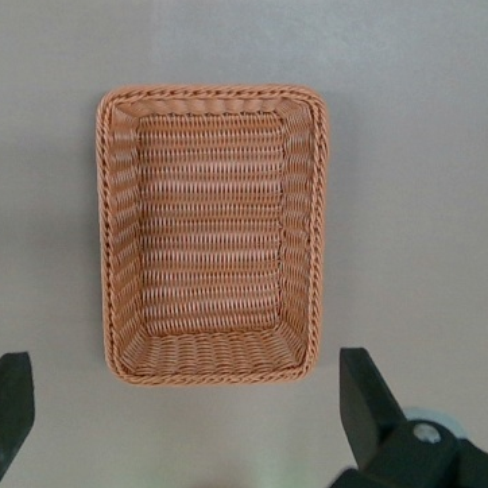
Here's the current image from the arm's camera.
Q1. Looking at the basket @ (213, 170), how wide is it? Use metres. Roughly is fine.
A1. approximately 0.24 m

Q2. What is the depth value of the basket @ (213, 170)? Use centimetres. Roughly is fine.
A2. approximately 61 cm

